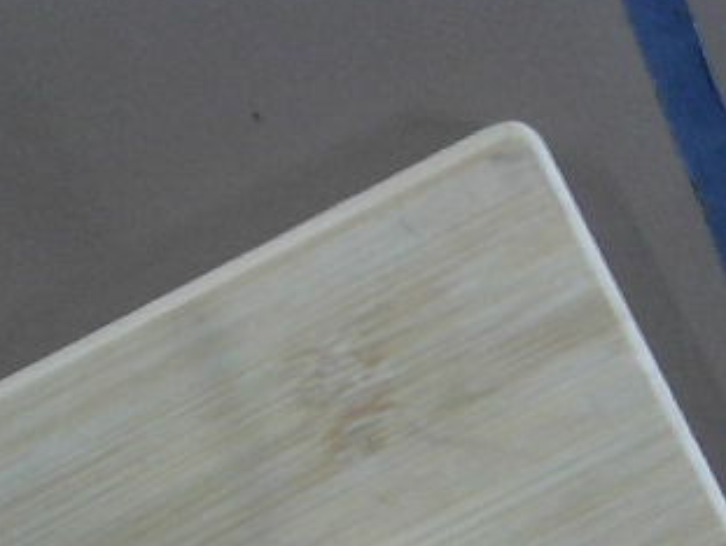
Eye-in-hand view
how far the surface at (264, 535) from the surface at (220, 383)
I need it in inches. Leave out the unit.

0.9

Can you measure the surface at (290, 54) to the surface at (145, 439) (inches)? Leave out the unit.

2.5

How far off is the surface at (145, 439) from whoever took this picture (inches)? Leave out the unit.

6.2

